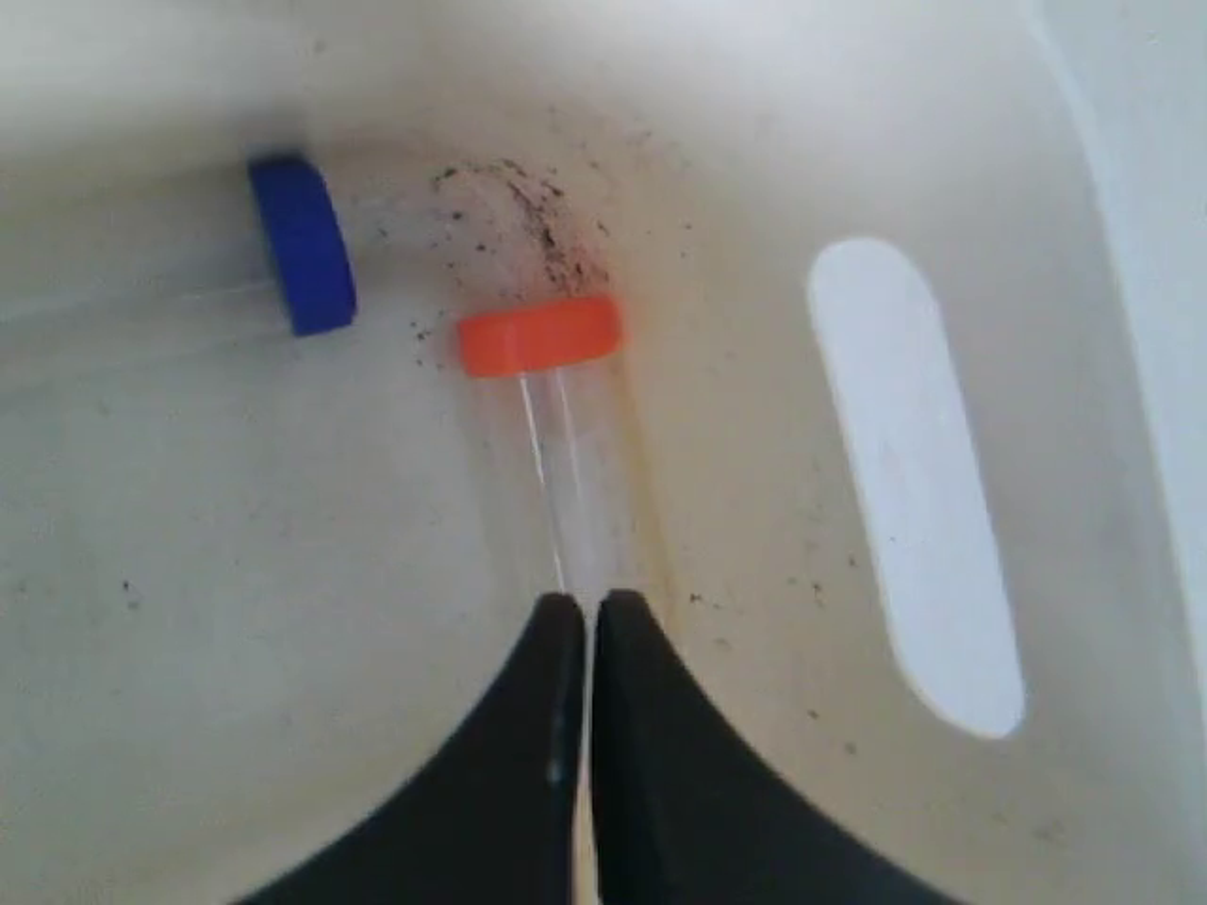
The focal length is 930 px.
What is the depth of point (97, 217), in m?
0.189
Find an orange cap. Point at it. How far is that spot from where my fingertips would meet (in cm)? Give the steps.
Where the fingertips would meet: pixel (597, 658), depth ≈ 12.0 cm
Orange cap: pixel (562, 330), depth ≈ 20.6 cm
Forward = object depth − fingertip depth = 20.6 − 12.0 = 8.6 cm
Right of the fingertips ≈ -0.8 cm
Down from the fingertips ≈ -5.0 cm
Total distance = √(forward² + right² + down²) = √(8.6² + (-0.8)² + (-5.0)²) = 10.0 cm
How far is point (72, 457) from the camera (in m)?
0.192
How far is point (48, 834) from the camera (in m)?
0.193
